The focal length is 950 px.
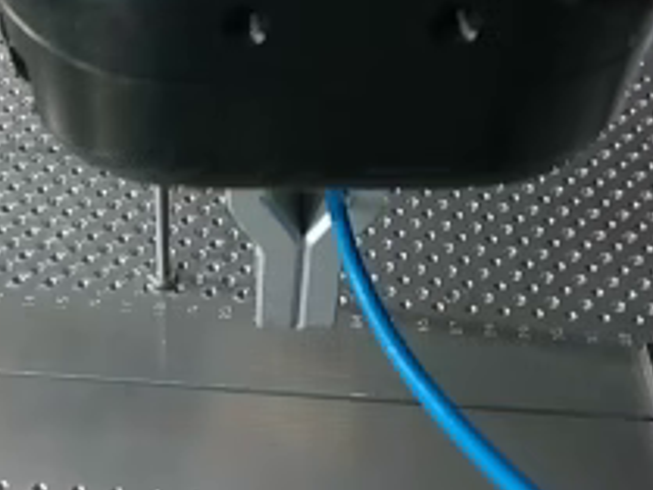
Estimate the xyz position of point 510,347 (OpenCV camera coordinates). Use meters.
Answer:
(0.108, 0.061, 0.578)

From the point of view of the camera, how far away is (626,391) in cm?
56.6

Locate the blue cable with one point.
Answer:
(442, 407)

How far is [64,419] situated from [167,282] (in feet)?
0.364

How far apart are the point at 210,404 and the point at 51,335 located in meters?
0.105

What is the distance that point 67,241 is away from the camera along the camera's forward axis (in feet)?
1.958

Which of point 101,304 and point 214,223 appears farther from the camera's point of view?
point 214,223

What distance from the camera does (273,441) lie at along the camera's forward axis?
51.6cm

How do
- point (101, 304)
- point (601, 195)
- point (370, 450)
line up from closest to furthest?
point (370, 450) → point (101, 304) → point (601, 195)

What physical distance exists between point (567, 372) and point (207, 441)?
8.40 inches

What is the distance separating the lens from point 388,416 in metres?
0.536

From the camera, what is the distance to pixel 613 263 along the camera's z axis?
2.084 feet

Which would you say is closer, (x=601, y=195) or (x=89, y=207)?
(x=89, y=207)

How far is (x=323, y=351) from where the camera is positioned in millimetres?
561

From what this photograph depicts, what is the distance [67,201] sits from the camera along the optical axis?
0.621 m

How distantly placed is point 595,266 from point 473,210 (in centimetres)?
8.5

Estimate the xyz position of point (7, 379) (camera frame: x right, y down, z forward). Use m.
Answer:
(-0.180, 0.076, 0.522)

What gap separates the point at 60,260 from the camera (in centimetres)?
58.6
